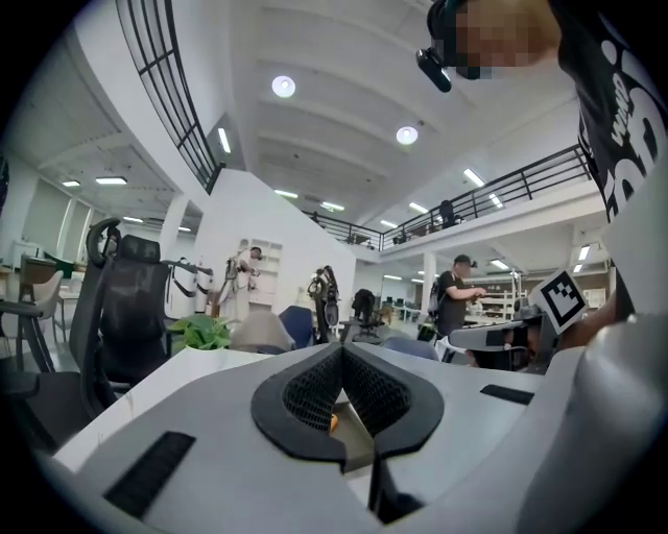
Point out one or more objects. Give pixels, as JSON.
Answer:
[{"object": "orange handle", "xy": [334, 421]}]

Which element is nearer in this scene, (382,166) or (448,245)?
(448,245)

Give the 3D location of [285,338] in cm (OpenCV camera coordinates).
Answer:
(-40.5, 55.8, 111.0)

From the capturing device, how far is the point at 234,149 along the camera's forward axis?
3.982m

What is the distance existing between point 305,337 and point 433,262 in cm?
380.0

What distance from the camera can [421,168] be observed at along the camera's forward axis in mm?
4655

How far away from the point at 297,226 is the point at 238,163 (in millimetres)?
3993

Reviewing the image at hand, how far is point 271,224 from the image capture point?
3347 millimetres

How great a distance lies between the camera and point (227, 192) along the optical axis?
308.9 centimetres

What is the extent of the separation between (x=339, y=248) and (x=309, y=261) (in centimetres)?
88.3

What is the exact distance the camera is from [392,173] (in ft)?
18.240

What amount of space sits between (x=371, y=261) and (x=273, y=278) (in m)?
3.682

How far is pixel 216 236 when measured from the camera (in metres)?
2.868

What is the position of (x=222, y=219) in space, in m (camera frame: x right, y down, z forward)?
(-2.565, -1.033, 2.969)

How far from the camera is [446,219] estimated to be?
3774mm

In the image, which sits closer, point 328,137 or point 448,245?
point 448,245

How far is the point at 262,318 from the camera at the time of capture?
1134mm

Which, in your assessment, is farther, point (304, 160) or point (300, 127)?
point (304, 160)
